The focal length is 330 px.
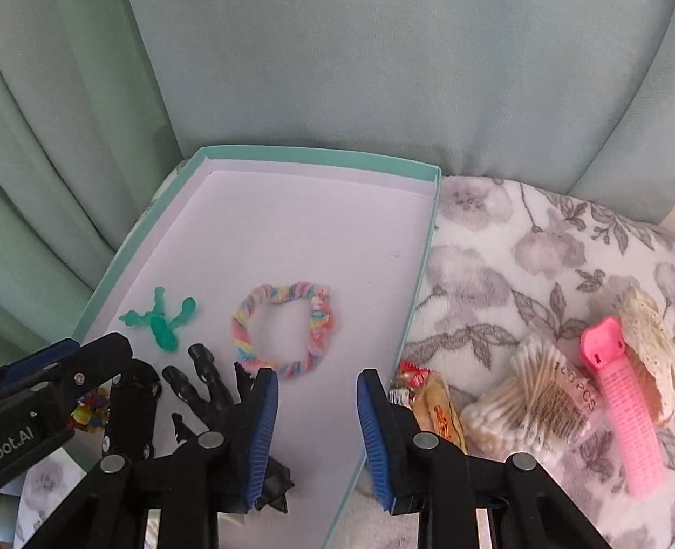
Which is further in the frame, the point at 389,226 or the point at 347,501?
the point at 389,226

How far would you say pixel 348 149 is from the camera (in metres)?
0.272

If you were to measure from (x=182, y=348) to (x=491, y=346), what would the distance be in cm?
20.6

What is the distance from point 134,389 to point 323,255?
0.525 ft

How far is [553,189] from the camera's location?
0.800 feet

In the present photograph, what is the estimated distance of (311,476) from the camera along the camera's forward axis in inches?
6.18

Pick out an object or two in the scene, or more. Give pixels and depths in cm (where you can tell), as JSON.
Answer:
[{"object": "green toy plane", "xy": [160, 323], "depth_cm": 21.0}, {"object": "teal-rimmed box", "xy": [424, 239], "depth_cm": 23.4}, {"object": "snack packet", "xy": [438, 412], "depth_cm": 13.2}, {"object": "floral grey-and-white cushion", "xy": [551, 277], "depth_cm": 20.7}, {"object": "pink hair roller", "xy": [624, 401]}]

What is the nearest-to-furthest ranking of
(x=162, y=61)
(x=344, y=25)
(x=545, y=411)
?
(x=545, y=411) < (x=344, y=25) < (x=162, y=61)

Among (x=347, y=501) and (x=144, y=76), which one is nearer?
(x=347, y=501)

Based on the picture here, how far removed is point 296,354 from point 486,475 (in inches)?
5.79

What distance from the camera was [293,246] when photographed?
246 millimetres

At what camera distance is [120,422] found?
15.5 cm

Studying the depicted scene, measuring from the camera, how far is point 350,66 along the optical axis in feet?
0.657

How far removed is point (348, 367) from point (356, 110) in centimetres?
18.7

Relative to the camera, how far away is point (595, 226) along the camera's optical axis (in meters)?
0.223

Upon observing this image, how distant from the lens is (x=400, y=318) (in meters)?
0.203

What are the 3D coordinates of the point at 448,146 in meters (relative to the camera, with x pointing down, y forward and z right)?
(-0.103, 0.243, 0.090)

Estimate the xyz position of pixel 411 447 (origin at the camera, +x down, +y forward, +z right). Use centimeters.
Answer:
(4.3, 7.4, 1.9)
